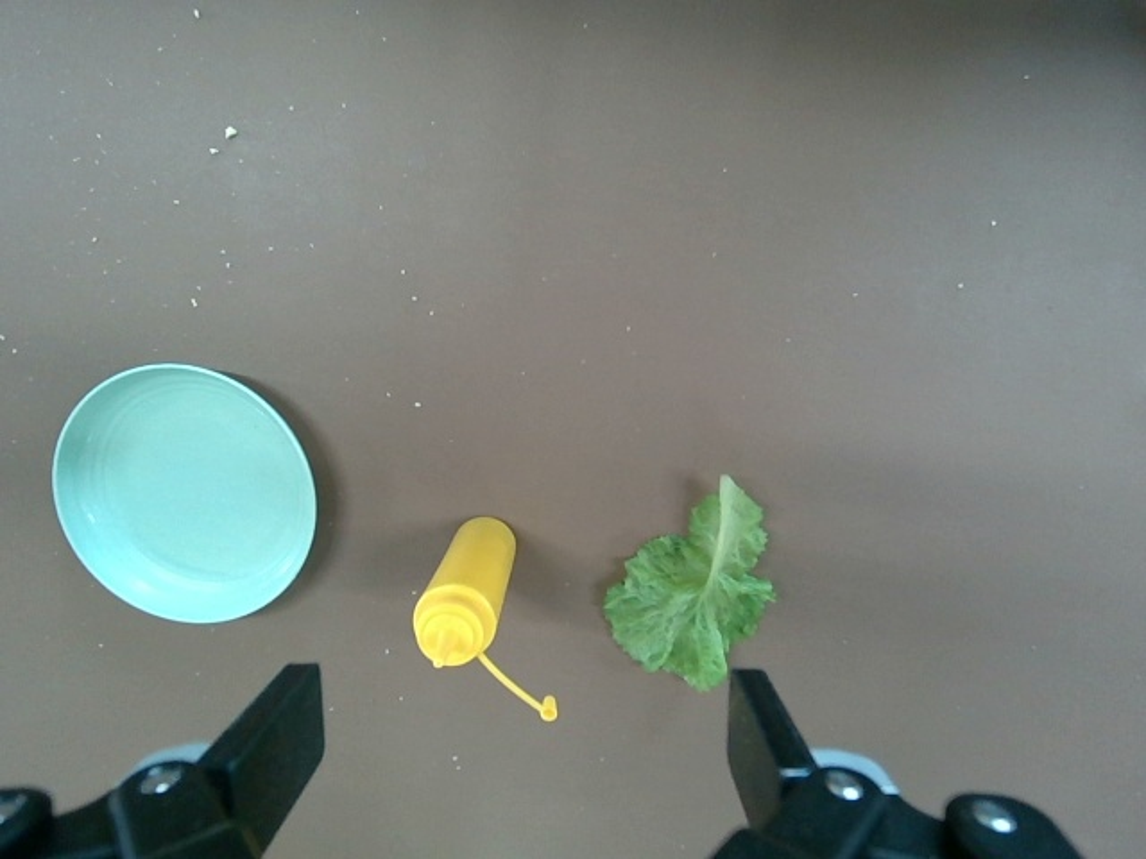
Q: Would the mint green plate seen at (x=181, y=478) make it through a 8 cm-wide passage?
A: No
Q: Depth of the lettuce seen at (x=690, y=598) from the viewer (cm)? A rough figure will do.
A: 51 cm
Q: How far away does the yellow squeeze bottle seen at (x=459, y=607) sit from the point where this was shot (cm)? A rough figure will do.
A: 38 cm
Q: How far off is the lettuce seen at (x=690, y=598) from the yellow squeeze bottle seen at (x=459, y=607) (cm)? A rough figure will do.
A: 20 cm
